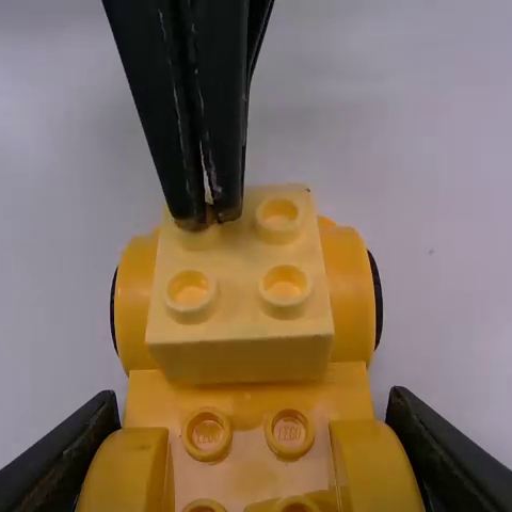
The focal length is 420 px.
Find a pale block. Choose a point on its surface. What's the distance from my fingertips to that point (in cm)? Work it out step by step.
Where the fingertips would meet: pixel (255, 414), depth: about 9.5 cm
Pale block: pixel (241, 362), depth: about 7.7 cm
Forward = object depth - fingertip depth = 7.7 - 9.5 = -1.8 cm
Right of the fingertips: about -0.3 cm
Down from the fingertips: about -1.6 cm
Straight-line distance = sqrt(forward^2 + right^2 + down^2) = sqrt((-1.8)^2 + (-0.3)^2 + (-1.6)^2) = 2.4 cm
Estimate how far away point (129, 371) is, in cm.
9.0
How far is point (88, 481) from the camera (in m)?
0.070
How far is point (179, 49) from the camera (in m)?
0.062
